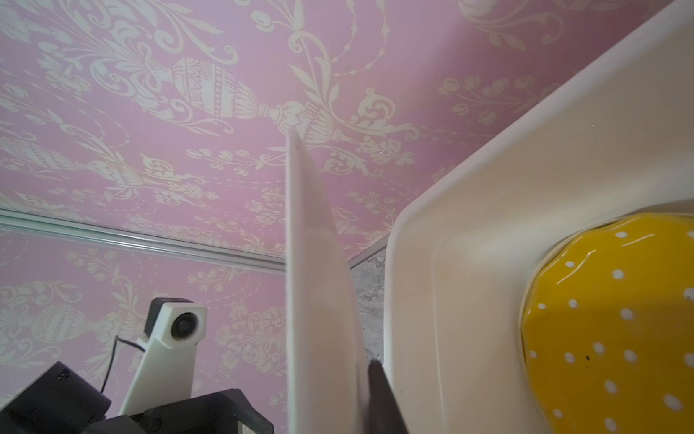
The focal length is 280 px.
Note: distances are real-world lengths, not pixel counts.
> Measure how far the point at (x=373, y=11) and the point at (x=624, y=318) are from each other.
32.0 cm
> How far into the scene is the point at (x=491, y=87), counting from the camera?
31.8 cm
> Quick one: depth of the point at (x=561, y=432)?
23.6 cm
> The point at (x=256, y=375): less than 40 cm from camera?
No
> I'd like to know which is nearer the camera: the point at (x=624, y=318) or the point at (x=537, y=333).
The point at (x=624, y=318)
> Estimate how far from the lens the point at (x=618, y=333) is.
22.3 cm
